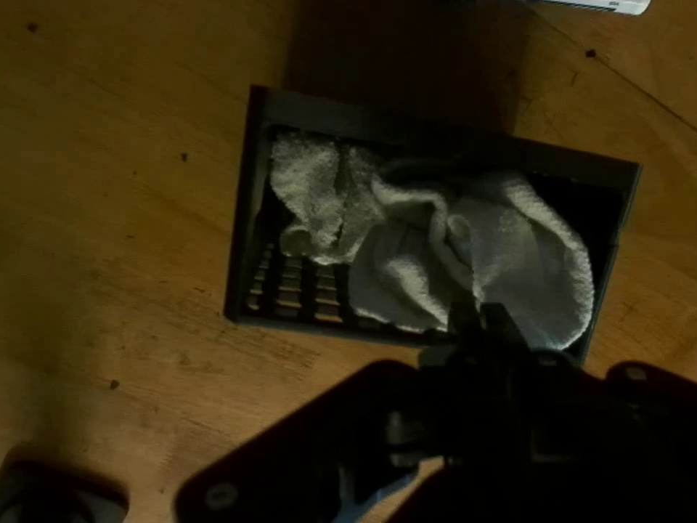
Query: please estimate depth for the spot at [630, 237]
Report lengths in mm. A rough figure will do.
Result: approx. 325 mm
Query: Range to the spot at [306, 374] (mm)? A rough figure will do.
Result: approx. 337 mm
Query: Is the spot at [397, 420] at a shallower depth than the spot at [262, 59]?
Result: yes
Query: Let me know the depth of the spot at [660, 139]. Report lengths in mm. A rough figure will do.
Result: approx. 310 mm
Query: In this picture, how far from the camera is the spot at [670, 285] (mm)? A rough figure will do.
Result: approx. 335 mm
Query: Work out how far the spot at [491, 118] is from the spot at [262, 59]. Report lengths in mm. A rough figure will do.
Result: approx. 131 mm
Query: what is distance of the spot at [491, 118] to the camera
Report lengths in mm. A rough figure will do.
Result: approx. 302 mm
